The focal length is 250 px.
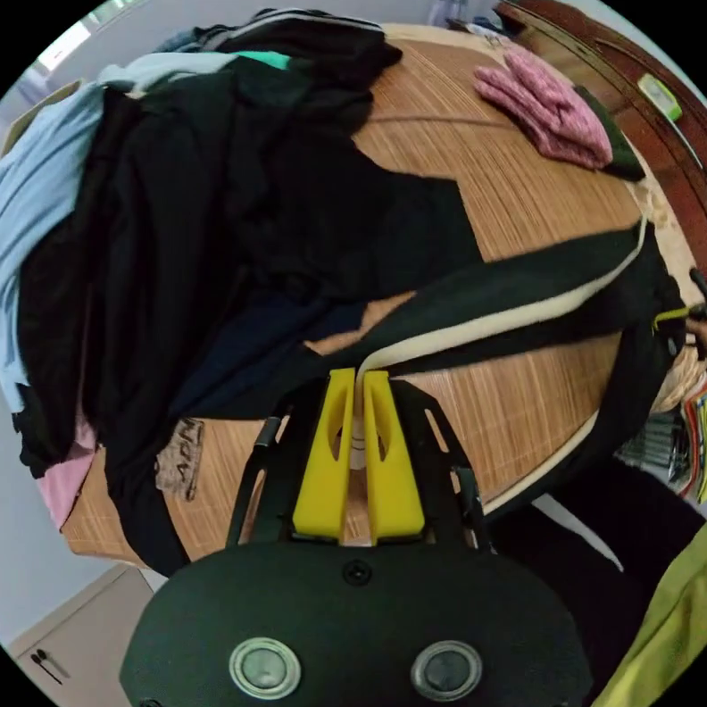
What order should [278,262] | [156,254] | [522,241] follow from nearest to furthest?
[156,254] < [278,262] < [522,241]

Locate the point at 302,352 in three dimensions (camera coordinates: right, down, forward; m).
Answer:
(-0.068, -0.002, 0.329)

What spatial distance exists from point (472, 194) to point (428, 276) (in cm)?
22.5

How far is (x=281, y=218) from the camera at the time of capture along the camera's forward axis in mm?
259

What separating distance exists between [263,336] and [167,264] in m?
0.148

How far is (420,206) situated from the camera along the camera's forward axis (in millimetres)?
371

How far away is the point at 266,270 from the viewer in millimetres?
285

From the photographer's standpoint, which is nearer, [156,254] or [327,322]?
[156,254]

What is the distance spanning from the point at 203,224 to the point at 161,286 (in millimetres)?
73

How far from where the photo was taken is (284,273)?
0.931 ft

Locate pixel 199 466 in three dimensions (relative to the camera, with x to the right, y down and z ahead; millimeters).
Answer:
(-258, 182, 345)

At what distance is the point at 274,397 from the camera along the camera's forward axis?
13.10 inches

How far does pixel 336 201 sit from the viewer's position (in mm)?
298

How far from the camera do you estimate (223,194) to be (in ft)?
0.667

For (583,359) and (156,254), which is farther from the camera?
(583,359)

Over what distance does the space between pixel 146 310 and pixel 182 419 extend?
213 millimetres

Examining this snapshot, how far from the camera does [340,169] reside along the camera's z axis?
286 millimetres

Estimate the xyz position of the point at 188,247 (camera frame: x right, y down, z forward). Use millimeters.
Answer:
(-156, -104, 200)

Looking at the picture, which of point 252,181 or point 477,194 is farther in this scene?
point 477,194

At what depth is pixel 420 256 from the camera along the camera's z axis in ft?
1.191

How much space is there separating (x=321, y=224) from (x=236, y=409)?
277 mm

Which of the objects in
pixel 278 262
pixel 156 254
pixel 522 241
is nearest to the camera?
pixel 156 254

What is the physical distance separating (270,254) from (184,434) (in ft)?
1.016
